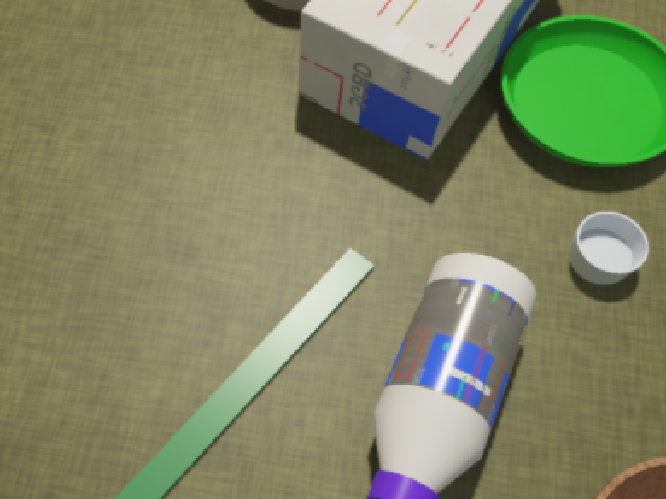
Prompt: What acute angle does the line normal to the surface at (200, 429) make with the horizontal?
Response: Around 90°.

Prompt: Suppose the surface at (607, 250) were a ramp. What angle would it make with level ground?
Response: Around 0°.

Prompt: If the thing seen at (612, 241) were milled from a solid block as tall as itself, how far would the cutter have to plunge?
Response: Around 1.4 cm.

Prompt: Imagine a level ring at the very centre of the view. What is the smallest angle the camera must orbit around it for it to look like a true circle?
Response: Around 30°.

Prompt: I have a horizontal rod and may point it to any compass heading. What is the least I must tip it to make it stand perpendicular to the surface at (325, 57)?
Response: Around 0°.

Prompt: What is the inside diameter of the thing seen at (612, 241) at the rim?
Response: Around 3.6 cm.

